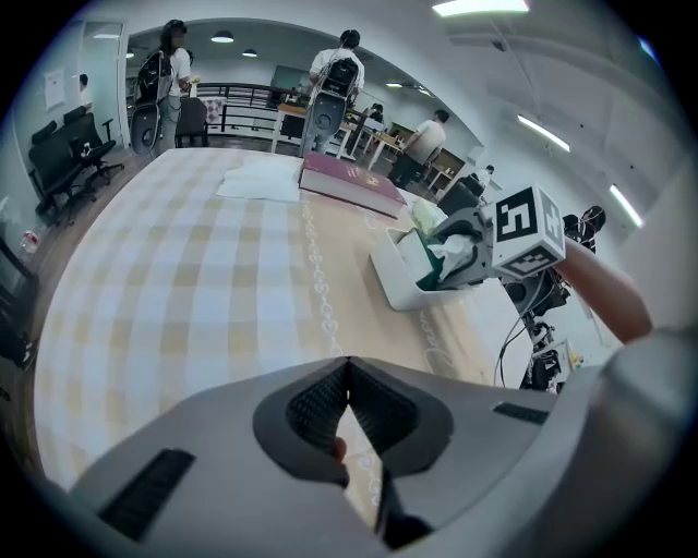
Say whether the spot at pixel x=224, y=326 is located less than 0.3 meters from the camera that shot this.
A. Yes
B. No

A

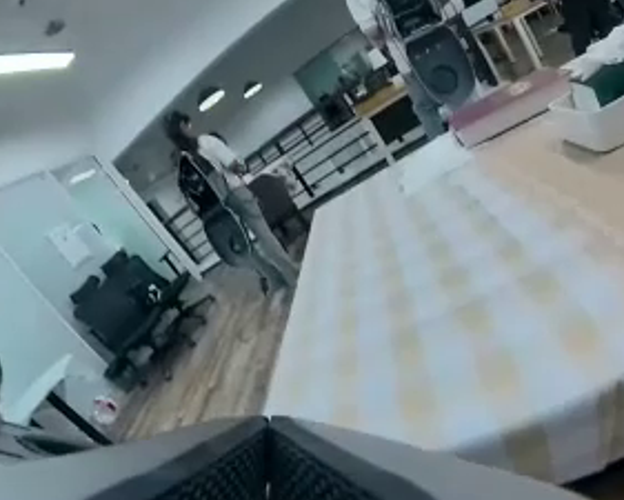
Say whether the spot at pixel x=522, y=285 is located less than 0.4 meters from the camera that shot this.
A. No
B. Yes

B

